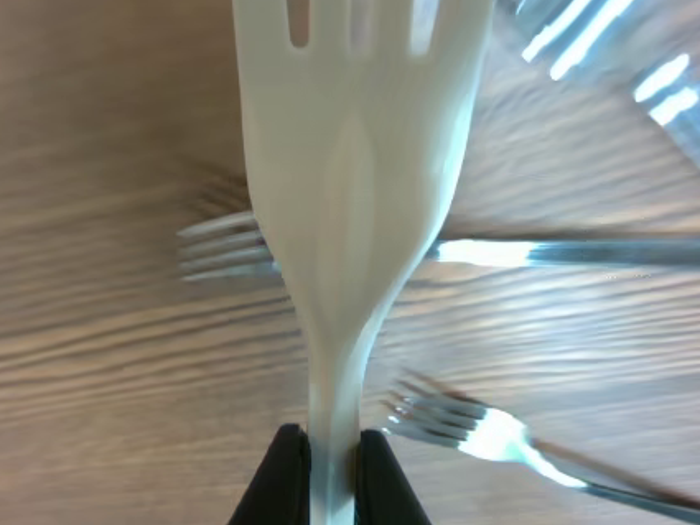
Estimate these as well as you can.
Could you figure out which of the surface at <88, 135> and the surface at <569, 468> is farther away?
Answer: The surface at <569, 468>.
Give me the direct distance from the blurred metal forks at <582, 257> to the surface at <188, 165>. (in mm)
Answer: 134 mm.
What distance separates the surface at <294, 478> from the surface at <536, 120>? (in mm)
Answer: 131 mm.
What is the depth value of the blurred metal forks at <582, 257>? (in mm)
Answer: 183 mm.
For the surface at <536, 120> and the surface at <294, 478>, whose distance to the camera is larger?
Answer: The surface at <536, 120>.
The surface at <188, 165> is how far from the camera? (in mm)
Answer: 171 mm.
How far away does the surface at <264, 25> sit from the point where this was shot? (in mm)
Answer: 150 mm.
